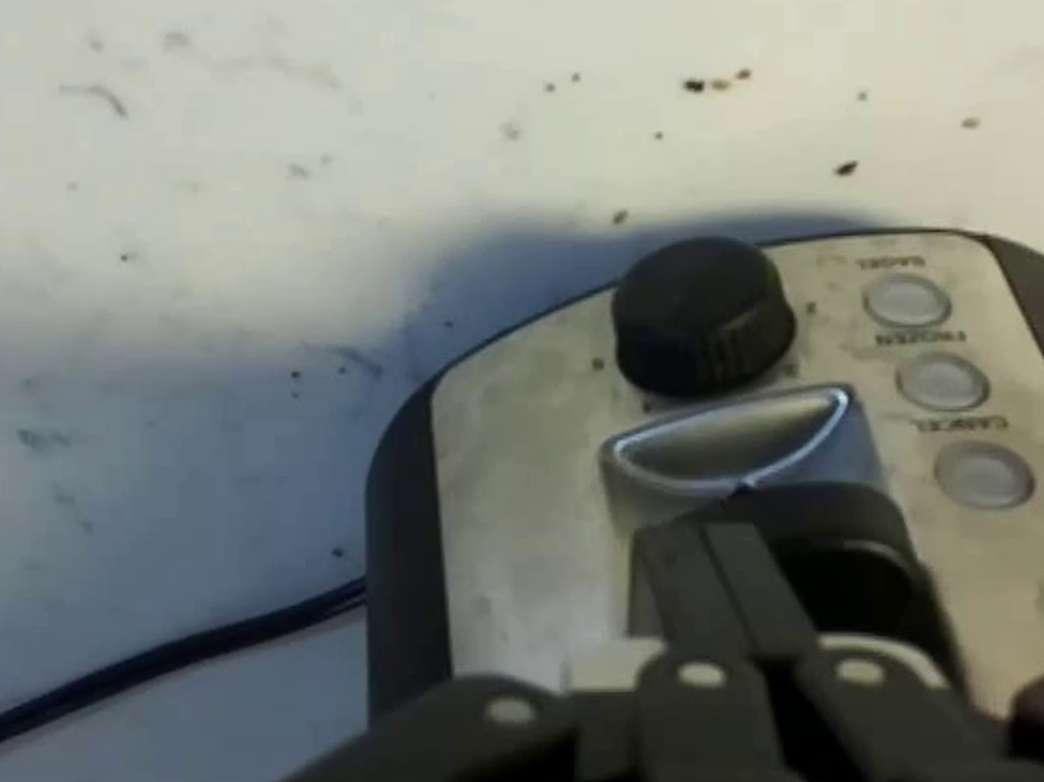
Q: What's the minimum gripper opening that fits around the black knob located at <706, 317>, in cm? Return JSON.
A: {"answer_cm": 2.7}
